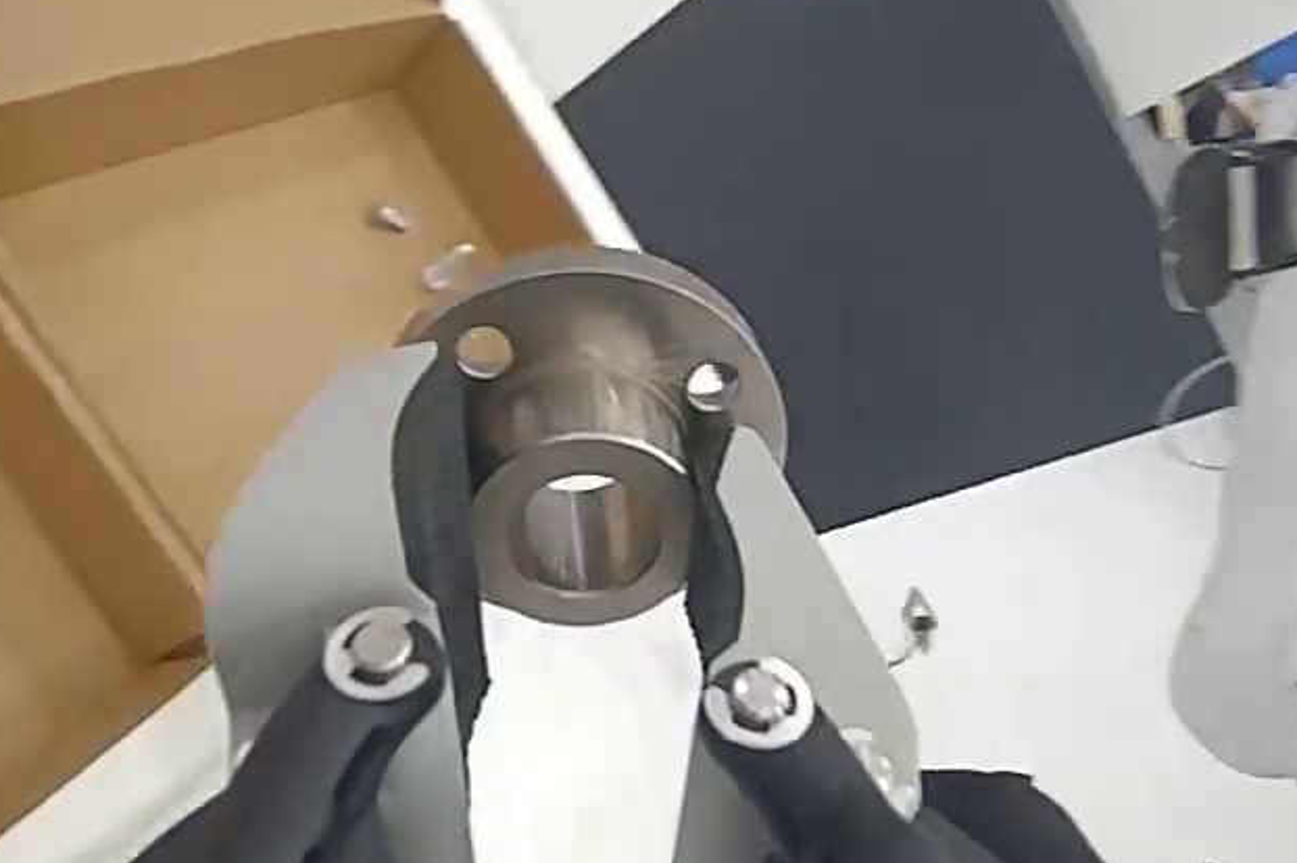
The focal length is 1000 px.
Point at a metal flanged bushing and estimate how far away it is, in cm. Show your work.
Position in the image: (580, 351)
Edges: (558, 251), (662, 596)
Apparent size = sqrt((662 - 558)^2 + (596 - 251)^2) = 360 px
Physical size: about 4.7 cm
Depth = focal length * physical size / apparent size = 1000 * 4.7 / 360 = 13.1 cm
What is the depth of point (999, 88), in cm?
108.9
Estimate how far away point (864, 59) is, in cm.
115.0
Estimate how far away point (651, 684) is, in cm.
60.5
